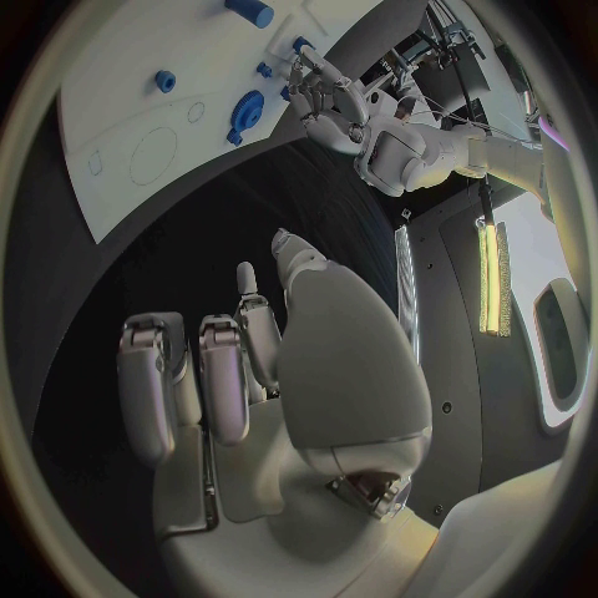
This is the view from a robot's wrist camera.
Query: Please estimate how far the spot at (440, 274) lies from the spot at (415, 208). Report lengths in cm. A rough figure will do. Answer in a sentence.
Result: A string stretched from the spot at (440, 274) to the spot at (415, 208) would measure 132 cm.
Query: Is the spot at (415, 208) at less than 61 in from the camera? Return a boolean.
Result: False
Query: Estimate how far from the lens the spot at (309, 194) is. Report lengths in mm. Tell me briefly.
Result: The spot at (309, 194) sits 1040 mm from the camera.
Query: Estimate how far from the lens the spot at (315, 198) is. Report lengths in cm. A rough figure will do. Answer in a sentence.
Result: Looking through the camera, the spot at (315, 198) is about 108 cm away.
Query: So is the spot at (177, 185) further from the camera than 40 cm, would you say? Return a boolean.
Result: False
